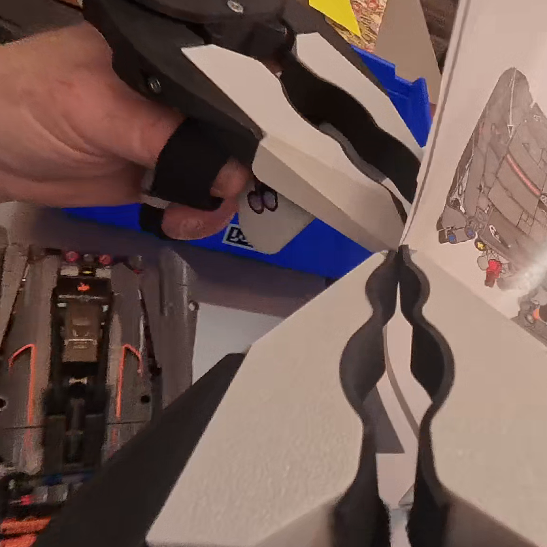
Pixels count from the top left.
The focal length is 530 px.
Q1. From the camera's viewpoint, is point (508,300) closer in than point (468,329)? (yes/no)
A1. No.

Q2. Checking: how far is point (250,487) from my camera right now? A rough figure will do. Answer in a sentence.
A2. The camera is separated from point (250,487) by 3 in.

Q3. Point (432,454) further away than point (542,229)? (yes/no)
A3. No.

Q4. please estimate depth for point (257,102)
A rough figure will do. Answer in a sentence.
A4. The image puts point (257,102) at a depth of 7 in.

